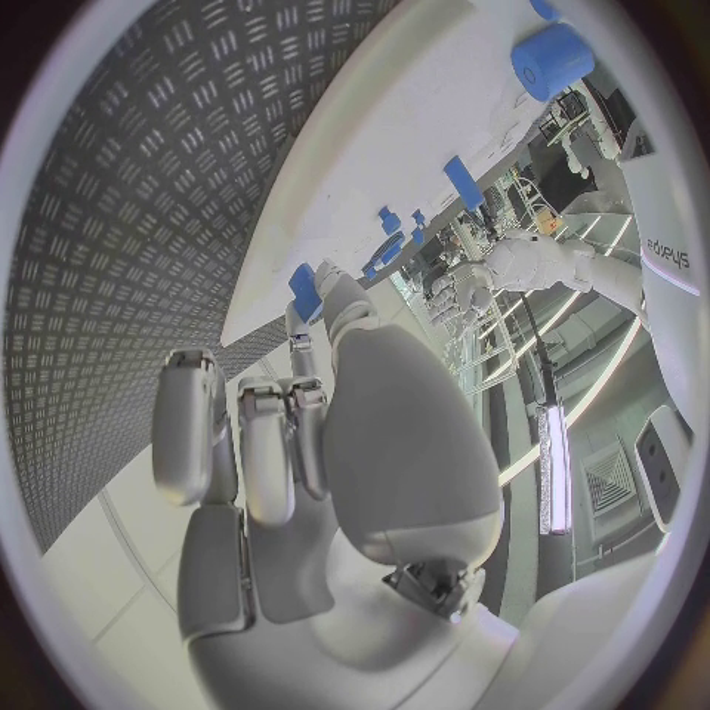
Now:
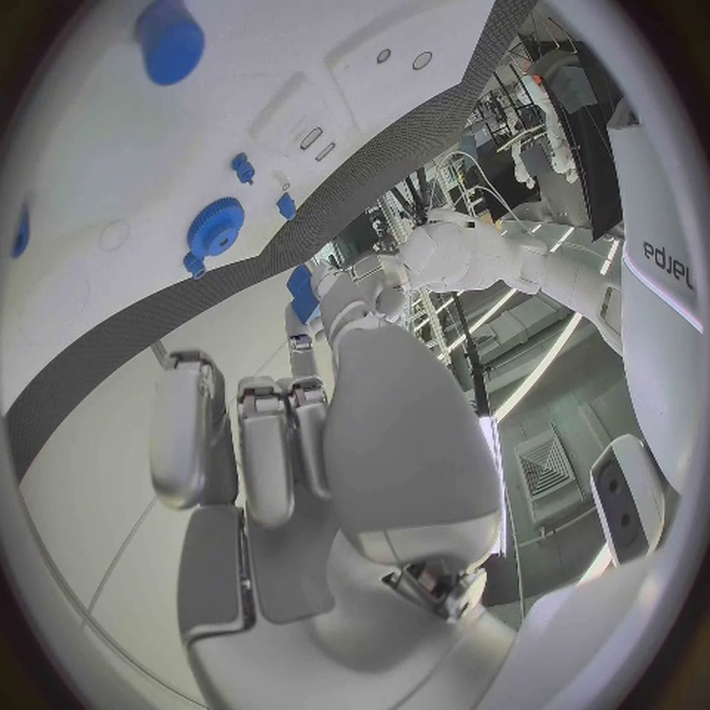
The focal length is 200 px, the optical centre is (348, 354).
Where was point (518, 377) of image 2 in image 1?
[586, 385]
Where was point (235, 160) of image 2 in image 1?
[414, 211]
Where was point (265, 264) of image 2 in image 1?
[377, 274]
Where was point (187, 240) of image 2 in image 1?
[371, 254]
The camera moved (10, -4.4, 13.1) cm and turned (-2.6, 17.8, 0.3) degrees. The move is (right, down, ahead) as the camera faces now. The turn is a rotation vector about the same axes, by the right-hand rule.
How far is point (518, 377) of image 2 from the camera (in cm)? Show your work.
Match in image 1: (586, 385)
Lens distortion: too large to triangulate
Depth by eye ≈ 243.5 cm
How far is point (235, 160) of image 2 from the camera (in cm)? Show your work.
Match in image 1: (414, 211)
Lens distortion: too large to triangulate
Depth by eye ≈ 11.2 cm
